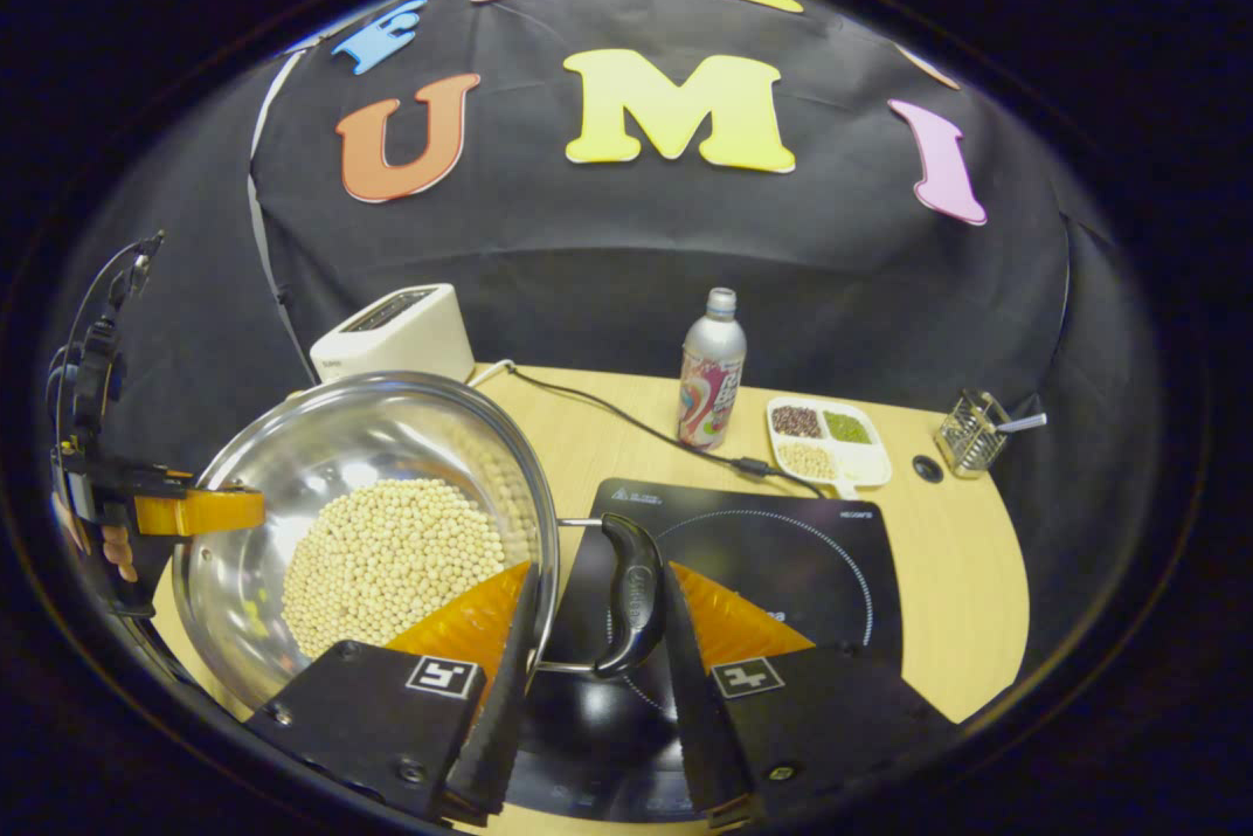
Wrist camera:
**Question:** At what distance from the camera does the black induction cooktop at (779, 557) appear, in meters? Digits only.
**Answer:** 0.255

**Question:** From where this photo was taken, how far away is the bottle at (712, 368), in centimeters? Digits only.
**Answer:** 36.5

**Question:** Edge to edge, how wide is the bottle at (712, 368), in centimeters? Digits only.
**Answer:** 6.4

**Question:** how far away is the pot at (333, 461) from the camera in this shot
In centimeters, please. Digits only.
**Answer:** 20.9

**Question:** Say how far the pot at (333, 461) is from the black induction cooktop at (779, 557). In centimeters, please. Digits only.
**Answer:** 33.7

